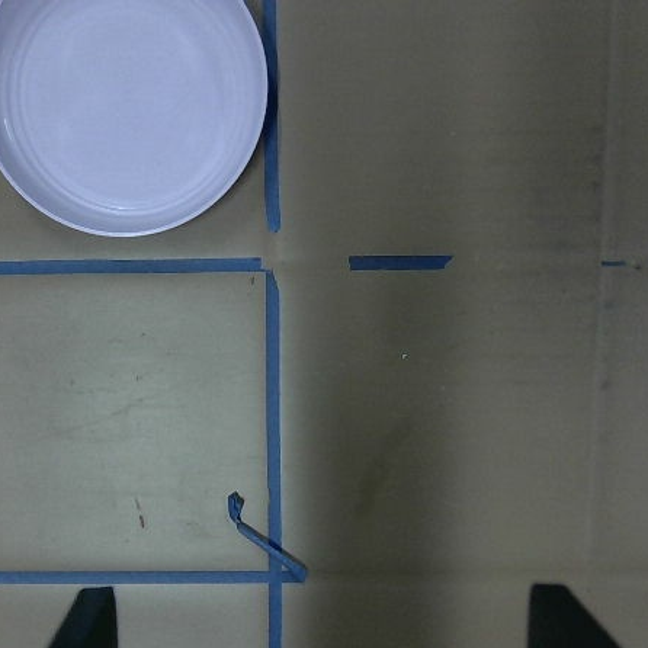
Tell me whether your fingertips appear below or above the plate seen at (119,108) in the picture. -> Below.
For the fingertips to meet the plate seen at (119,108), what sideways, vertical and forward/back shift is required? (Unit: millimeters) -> Left by 121 mm, up by 194 mm and forward by 334 mm.
